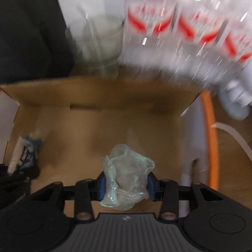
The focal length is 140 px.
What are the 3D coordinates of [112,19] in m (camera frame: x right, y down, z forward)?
(-0.021, -0.168, 0.180)

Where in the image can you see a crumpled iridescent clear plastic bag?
(126,174)

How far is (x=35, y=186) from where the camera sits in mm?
182

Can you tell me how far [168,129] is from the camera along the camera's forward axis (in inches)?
8.35

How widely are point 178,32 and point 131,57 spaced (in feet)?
0.274

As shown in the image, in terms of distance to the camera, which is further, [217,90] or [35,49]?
[217,90]

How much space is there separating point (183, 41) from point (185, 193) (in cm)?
17.4

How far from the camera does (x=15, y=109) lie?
22.5 centimetres

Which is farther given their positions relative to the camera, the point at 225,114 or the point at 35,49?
the point at 225,114

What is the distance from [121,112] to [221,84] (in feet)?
0.632

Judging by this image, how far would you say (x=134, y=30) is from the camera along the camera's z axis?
0.155 m

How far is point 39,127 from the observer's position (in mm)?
223

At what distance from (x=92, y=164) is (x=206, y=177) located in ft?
0.488

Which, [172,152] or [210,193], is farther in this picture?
[172,152]

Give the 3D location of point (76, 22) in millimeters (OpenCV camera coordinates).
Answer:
(-84, -181, 191)

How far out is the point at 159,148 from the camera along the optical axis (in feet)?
0.662

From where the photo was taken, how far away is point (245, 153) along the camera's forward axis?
0.199 meters

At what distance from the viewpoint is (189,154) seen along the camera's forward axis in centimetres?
17.6
